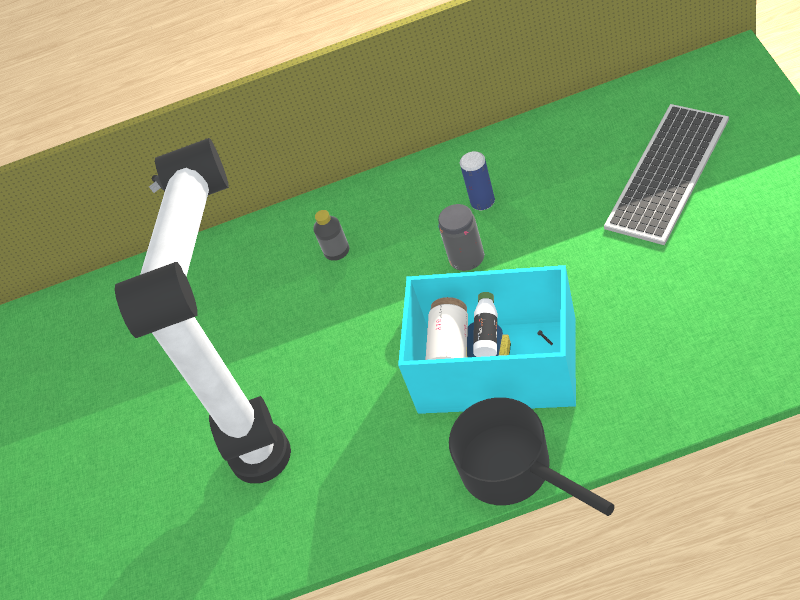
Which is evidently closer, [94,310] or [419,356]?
[419,356]

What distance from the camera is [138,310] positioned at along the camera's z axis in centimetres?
185.4

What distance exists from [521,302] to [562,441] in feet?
0.931

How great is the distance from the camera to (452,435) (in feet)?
7.118

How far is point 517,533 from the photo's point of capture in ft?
9.487

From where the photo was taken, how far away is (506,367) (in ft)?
7.093

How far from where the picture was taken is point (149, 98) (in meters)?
4.137

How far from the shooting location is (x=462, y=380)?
7.247 feet

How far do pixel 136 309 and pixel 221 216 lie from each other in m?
0.882

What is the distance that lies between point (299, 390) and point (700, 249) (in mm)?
840

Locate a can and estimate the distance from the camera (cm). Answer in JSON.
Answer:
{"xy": [477, 180], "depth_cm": 250.3}

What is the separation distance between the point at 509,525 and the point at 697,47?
46.92 inches

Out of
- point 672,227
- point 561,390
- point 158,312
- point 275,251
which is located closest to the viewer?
point 158,312

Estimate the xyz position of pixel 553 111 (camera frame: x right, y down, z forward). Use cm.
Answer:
(34.2, -42.0, 270.7)

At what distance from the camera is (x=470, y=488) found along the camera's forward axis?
2.163m

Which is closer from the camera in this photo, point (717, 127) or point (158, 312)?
point (158, 312)

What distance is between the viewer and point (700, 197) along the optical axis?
2473mm

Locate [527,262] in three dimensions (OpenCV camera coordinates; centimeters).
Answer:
(26.0, -7.6, 247.3)
